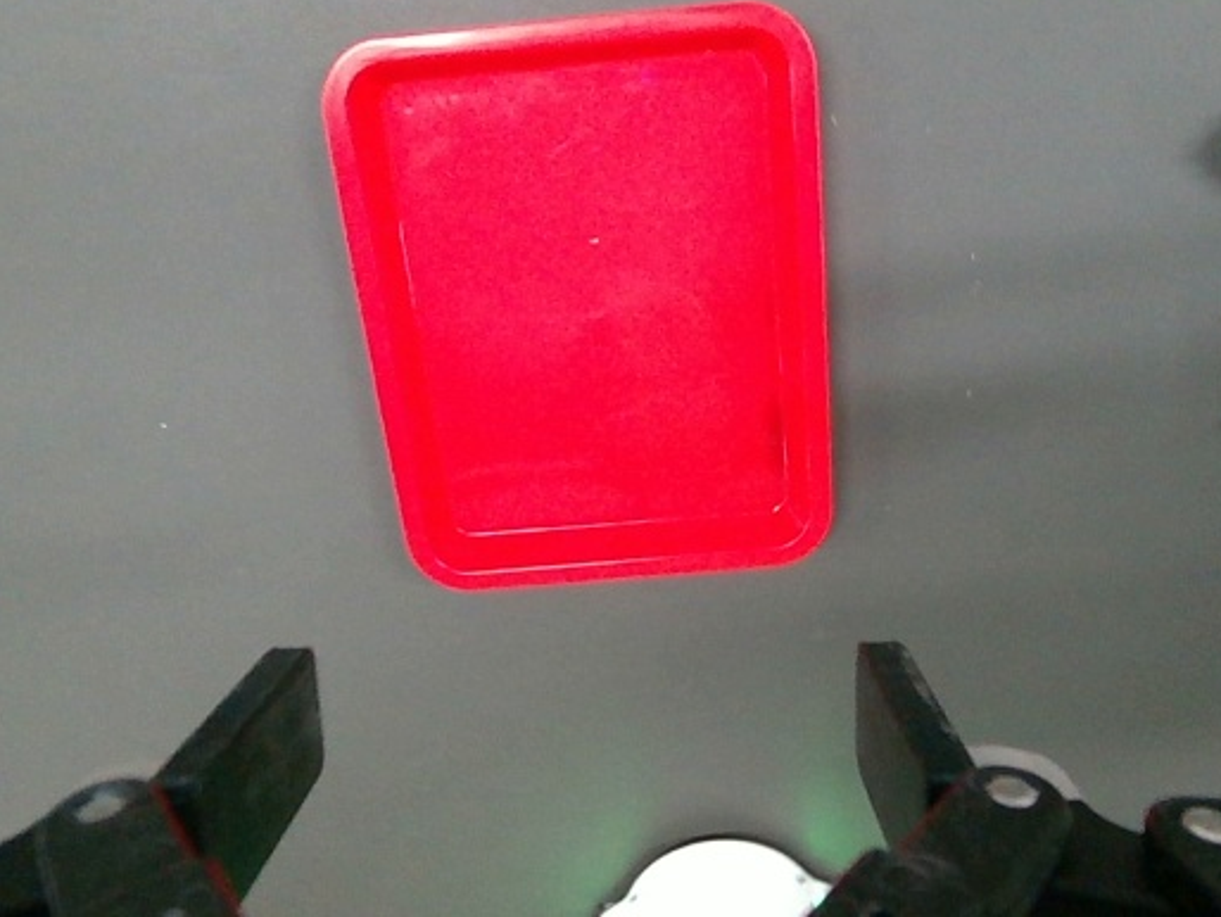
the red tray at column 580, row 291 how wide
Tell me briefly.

roughly 26.9 centimeters

